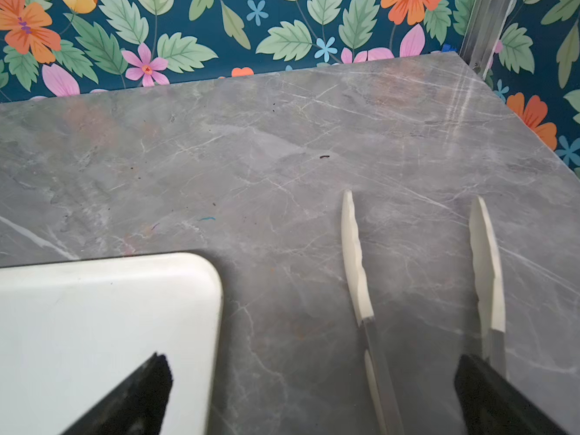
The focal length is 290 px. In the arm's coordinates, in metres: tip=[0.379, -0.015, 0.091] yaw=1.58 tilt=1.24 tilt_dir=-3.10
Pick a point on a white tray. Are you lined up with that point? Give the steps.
White tray: pixel (3, 350)
Going straight down, the gripper lands at: (319, 420)
Offset right in the image ≈ -0.193 m
Offset up in the image ≈ 0.036 m
Image right, in the arm's axes = (cos(yaw), sin(yaw)) = (cos(1.58), sin(1.58)) = (-0.009, 1.000)
Image up, in the arm's axes = (-sin(yaw), cos(yaw)) = (-1.000, -0.009)
Move = offset right × image right + offset up × image up = -0.193 × (-0.009, 1.000) + 0.036 × (-1.000, -0.009) = (-0.034, -0.193) m
New position = tip + move = (0.379, -0.015) + (-0.034, -0.193) = (0.345, -0.208) m
Distance to move = √((-0.034)² + (-0.193)²) = 0.196 m
Lined up (within 0.02 m)? 0.196 ≥ 0.02, so no
